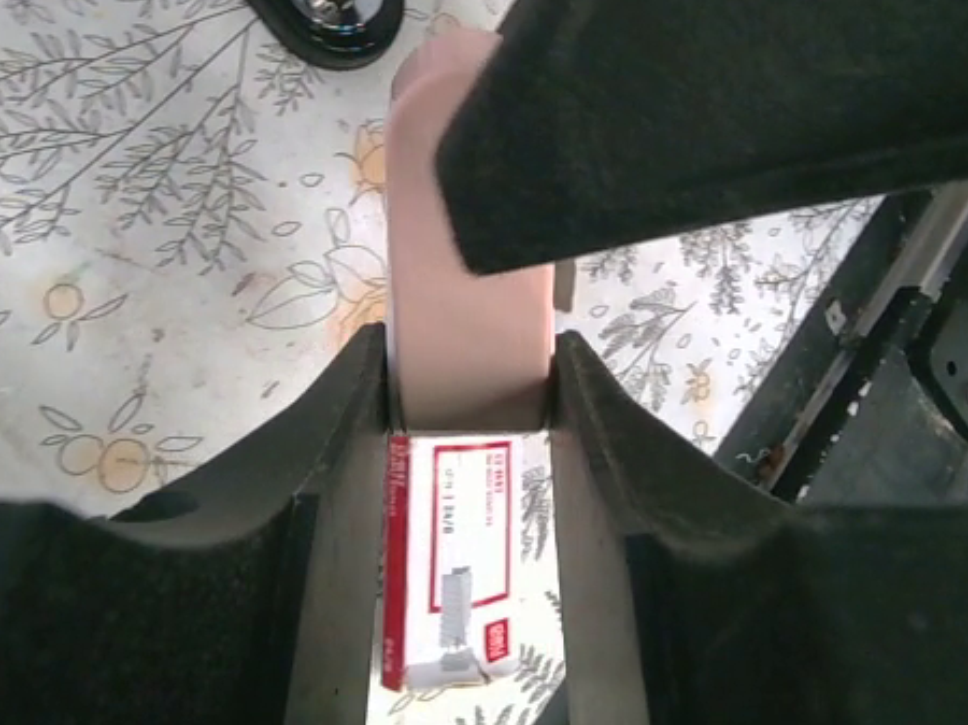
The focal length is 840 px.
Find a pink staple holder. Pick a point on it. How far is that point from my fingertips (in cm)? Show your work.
Where the fingertips would meet: at (469, 346), depth ≈ 14.9 cm
Pink staple holder: at (470, 336), depth ≈ 11.7 cm
Forward = object depth - fingertip depth = 11.7 - 14.9 = -3.2 cm
Right of the fingertips ≈ 0.1 cm
Down from the fingertips ≈ -0.5 cm
Distance = sqrt(forward^2 + right^2 + down^2) = sqrt((-3.2)^2 + 0.1^2 + (-0.5)^2) = 3.2 cm
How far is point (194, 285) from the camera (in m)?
0.21
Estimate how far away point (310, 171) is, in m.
0.23
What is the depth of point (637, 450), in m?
0.09
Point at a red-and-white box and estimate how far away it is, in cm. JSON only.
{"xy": [450, 487], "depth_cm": 22.1}
